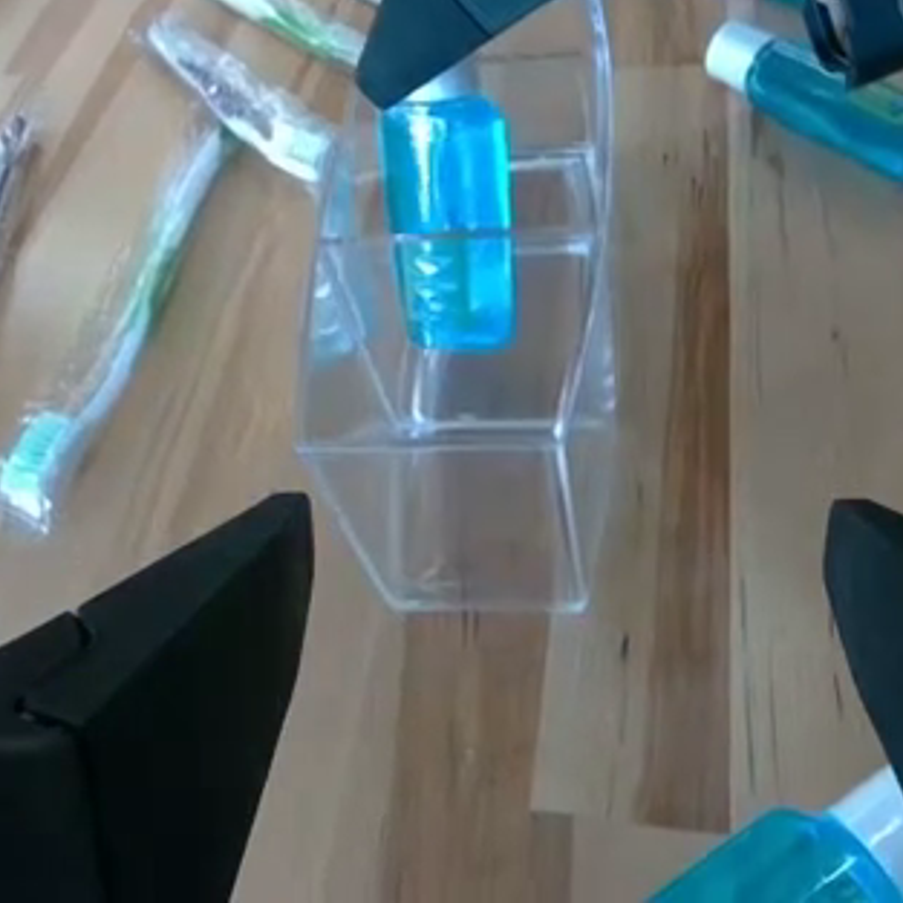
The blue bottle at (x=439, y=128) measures 33 millimetres across.
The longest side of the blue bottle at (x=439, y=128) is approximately 74 millimetres.
